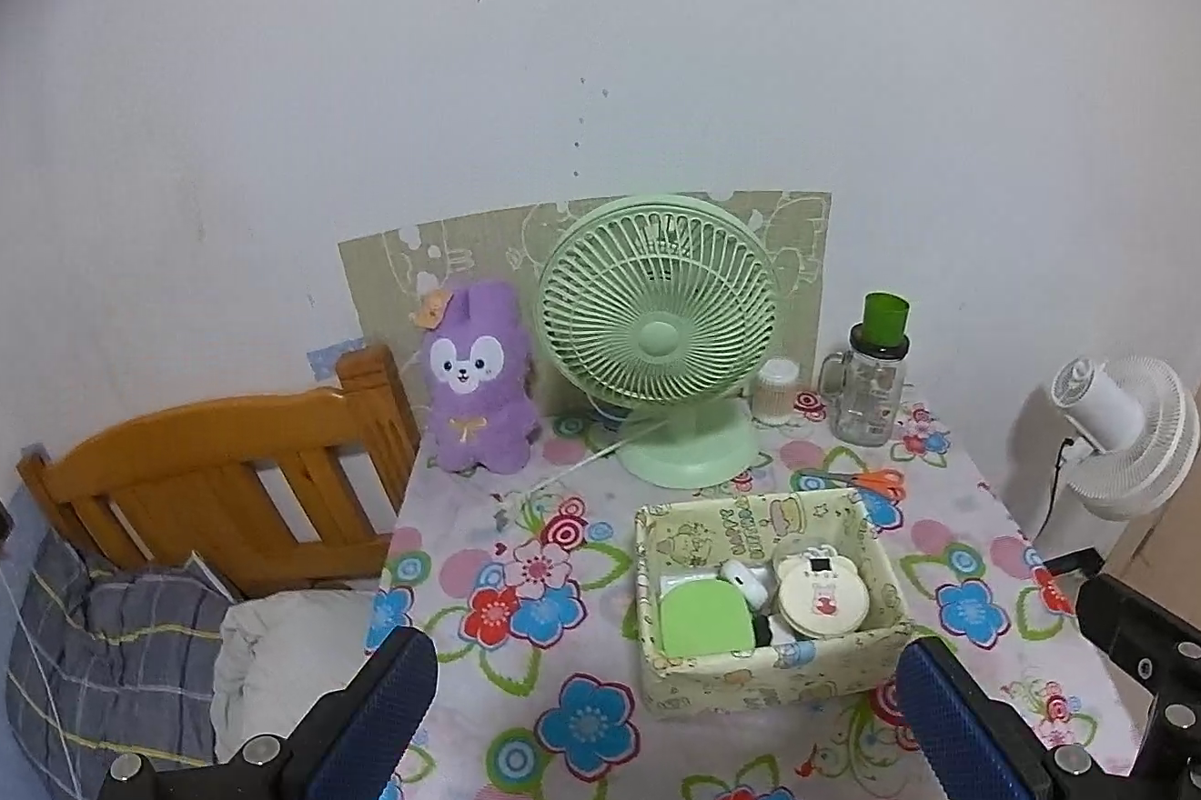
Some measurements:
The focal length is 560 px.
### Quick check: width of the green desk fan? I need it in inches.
Around 8.4 inches, I'd say.

